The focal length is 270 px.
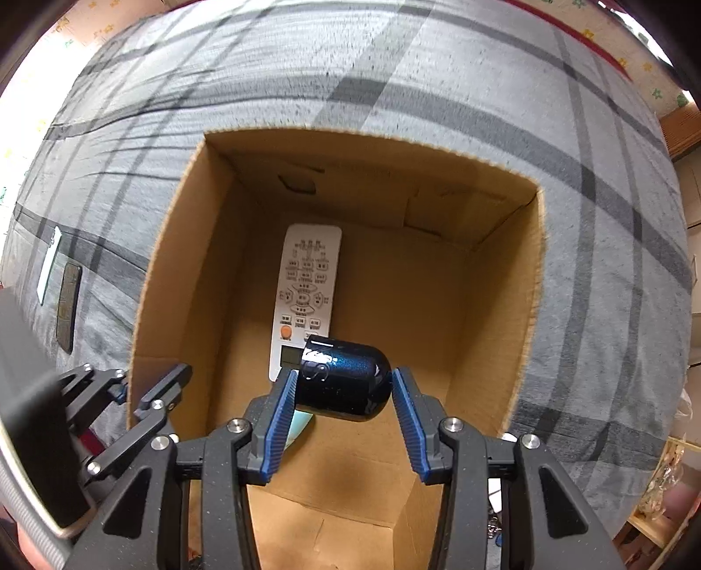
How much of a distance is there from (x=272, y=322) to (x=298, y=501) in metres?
0.183

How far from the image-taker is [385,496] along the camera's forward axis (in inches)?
8.08

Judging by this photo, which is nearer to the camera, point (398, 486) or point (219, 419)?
point (398, 486)

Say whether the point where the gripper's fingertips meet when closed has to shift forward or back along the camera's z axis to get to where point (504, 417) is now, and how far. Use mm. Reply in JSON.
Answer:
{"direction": "back", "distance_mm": 25}

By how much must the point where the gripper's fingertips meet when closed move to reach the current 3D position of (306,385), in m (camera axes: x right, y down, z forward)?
(-0.018, -0.002, -0.018)

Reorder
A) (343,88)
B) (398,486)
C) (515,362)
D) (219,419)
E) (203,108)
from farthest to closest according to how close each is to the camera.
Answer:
(203,108) → (343,88) → (219,419) → (398,486) → (515,362)

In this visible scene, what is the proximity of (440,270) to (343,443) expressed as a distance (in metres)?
0.172

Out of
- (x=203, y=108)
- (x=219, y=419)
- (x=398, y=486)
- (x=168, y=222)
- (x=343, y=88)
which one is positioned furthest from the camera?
(x=203, y=108)

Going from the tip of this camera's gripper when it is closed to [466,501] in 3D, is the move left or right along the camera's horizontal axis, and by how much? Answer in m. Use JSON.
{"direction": "right", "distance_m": 0.027}

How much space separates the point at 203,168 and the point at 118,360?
0.900 ft

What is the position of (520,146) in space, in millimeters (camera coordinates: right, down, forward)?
(200, -180, 221)

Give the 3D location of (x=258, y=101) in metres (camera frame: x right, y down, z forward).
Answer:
(-0.114, -0.262, 0.266)

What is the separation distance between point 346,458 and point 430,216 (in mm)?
214

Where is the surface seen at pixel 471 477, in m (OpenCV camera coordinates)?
(0.032, 0.045, 0.053)

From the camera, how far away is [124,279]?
26.3cm

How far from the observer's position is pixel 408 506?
0.190 meters

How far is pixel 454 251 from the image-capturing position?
22.0 cm

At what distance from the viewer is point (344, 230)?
0.764 feet

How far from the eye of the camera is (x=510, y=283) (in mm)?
138

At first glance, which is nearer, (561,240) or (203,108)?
(561,240)

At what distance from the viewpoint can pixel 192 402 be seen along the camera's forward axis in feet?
0.661

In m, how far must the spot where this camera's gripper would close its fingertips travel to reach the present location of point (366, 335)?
0.094

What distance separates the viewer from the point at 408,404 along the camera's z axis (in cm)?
9.1

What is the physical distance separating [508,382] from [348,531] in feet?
0.675

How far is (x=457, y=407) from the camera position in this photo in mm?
175

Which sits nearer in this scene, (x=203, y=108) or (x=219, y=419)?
(x=219, y=419)

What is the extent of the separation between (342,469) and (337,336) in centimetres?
12.3
